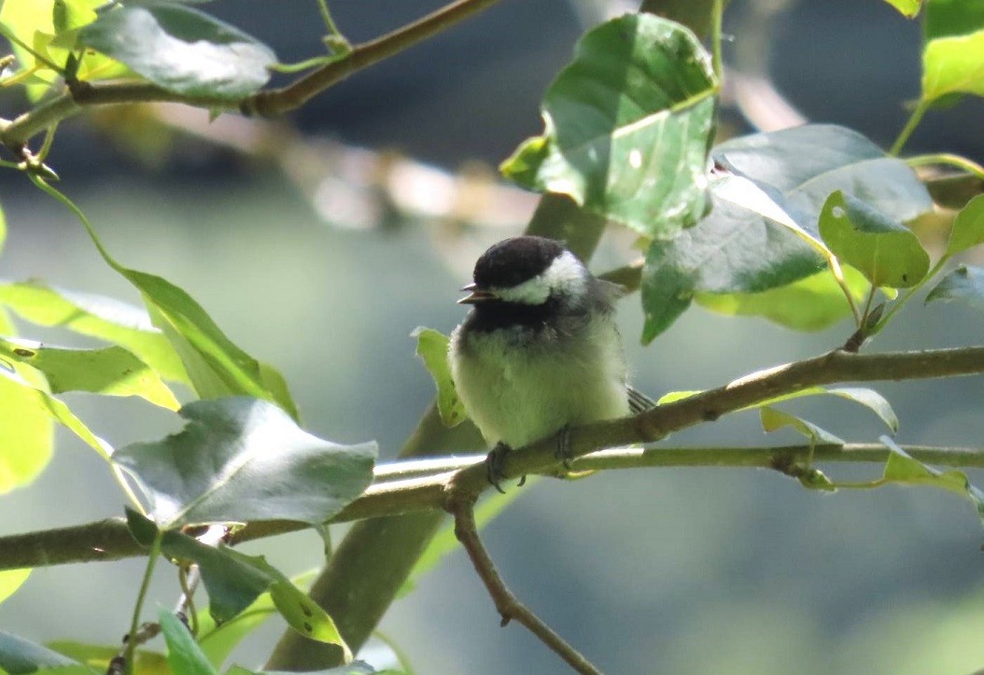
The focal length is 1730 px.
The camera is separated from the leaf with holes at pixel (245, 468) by 19.0 inches.
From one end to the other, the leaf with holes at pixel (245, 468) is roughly 2.8 inches.
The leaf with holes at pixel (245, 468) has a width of 1.3 inches.
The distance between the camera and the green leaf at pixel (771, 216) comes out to 19.0 inches.
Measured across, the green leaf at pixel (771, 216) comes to 2.3 inches.
